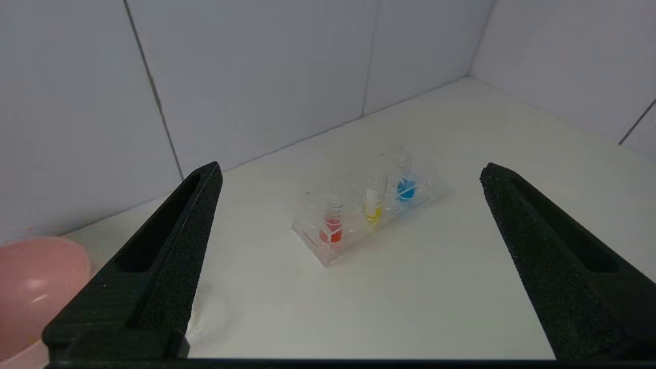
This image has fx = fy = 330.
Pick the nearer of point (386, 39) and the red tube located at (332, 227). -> The red tube located at (332, 227)
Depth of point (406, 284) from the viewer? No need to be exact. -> Roughly 44 centimeters
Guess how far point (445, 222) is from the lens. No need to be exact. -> Roughly 53 centimeters
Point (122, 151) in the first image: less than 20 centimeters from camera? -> No
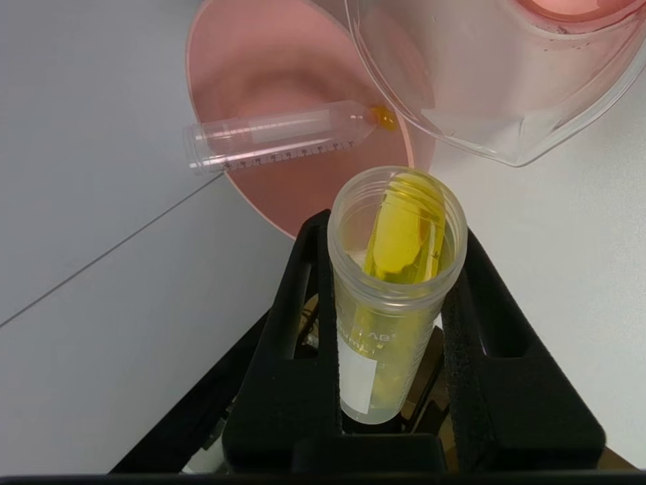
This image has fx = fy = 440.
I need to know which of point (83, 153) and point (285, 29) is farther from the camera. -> Point (83, 153)
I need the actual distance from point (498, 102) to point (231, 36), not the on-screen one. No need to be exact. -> Roughly 15 centimeters
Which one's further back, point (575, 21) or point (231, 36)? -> Point (231, 36)
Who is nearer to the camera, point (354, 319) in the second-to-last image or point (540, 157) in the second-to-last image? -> Point (354, 319) in the second-to-last image
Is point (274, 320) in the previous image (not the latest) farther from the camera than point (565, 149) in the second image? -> Yes
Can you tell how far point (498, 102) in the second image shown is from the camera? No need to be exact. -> Roughly 23 centimeters
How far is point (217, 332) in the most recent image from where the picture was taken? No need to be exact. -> Roughly 70 centimeters
